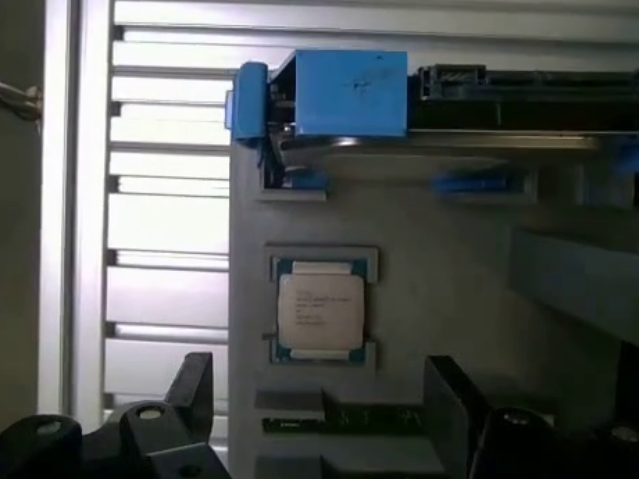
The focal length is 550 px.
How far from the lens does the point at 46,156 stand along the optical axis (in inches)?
10.92

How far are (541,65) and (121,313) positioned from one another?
257mm

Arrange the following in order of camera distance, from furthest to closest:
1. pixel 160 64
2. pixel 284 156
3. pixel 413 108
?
pixel 160 64 → pixel 284 156 → pixel 413 108

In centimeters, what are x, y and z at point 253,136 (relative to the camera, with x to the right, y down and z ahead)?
(-1.5, -2.4, 12.4)

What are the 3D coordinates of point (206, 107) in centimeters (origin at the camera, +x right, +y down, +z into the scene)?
(-6.0, -7.0, 28.2)

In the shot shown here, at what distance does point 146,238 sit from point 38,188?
92.0cm

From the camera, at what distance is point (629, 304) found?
7.05 inches

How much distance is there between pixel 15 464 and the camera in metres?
0.083

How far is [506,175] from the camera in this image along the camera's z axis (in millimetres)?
256

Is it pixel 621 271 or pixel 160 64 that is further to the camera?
pixel 160 64

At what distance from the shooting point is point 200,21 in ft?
0.909

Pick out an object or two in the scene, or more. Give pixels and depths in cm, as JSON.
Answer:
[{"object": "slatted tabletop", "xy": [178, 13], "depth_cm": 27.6}, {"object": "grey holder", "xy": [454, 250], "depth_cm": 28.7}, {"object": "cpu", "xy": [322, 308], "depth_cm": 27.3}, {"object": "hard drive", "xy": [496, 103], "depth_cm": 13.3}]

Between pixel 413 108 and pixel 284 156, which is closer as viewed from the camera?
pixel 413 108

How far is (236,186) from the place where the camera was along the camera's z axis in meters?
0.279

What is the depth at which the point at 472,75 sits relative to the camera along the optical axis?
13.2 cm

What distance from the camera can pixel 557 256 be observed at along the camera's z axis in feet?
0.775

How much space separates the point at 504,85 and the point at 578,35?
0.625 feet

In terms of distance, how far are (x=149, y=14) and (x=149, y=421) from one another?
9.41 inches
